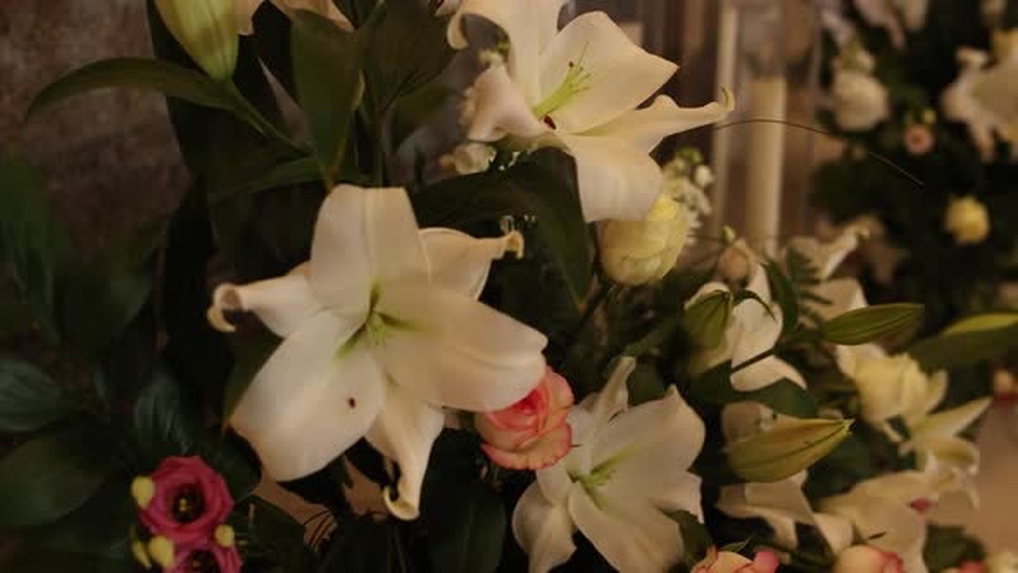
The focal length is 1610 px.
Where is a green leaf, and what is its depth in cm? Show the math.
Position in the image: (137, 80)
Endpoints: (45, 87), (228, 90)
Apparent size = sqrt((228 - 45)^2 + (90 - 87)^2) = 183 px
Actual size: about 9.7 cm
Depth = focal length * actual size / apparent size = 1610 * 9.7 / 183 = 85.3 cm
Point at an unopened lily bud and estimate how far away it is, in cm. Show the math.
Position in the image: (785, 449)
Endpoints: (732, 466), (851, 425)
Apparent size = sqrt((851 - 732)^2 + (466 - 425)^2) = 126 px
Actual size: about 7.8 cm
Depth = focal length * actual size / apparent size = 1610 * 7.8 / 126 = 99.7 cm
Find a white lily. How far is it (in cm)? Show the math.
Position in the image: (378, 340)
Endpoints: (251, 440), (516, 237)
Apparent size = sqrt((516 - 251)^2 + (440 - 237)^2) = 334 px
Actual size: about 17.2 cm
Depth = focal length * actual size / apparent size = 1610 * 17.2 / 334 = 82.9 cm
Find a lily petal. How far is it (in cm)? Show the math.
Position in the image: (458, 349)
Endpoints: (378, 309), (539, 380)
Apparent size = sqrt((539 - 378)^2 + (380 - 309)^2) = 176 px
Actual size: about 9.1 cm
Depth = focal length * actual size / apparent size = 1610 * 9.1 / 176 = 83.2 cm
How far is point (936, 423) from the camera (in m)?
1.284
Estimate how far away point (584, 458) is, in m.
0.981
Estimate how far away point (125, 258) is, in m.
0.875
